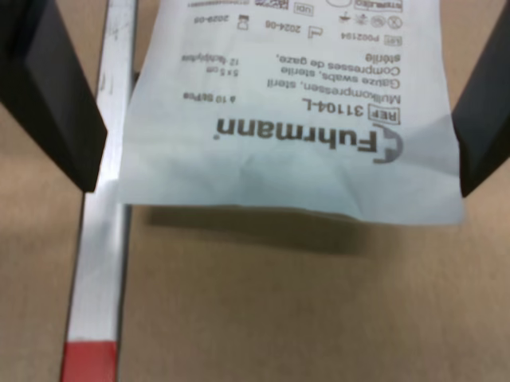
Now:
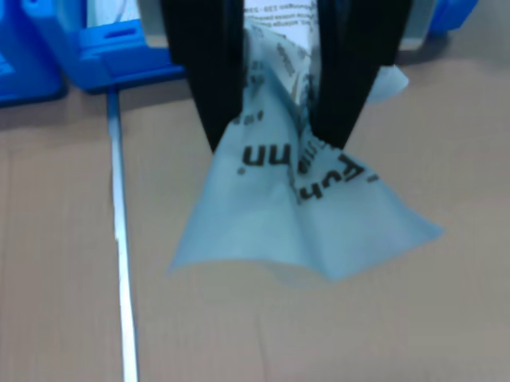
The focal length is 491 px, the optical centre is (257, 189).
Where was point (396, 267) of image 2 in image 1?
out of view
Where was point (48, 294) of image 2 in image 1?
out of view
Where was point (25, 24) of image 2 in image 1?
out of view
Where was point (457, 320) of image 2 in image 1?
out of view
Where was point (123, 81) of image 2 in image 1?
out of view
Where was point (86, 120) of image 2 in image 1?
out of view
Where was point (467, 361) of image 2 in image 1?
out of view
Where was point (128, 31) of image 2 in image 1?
out of view
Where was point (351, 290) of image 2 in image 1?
out of view
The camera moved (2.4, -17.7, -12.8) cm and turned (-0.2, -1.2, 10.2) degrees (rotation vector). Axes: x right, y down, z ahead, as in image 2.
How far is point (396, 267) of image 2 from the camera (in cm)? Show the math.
Match in image 1: out of view, so can't triangulate
Estimated depth ≈ 31.7 cm
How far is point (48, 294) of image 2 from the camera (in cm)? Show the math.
Match in image 1: out of view, so can't triangulate
Estimated depth ≈ 31.5 cm
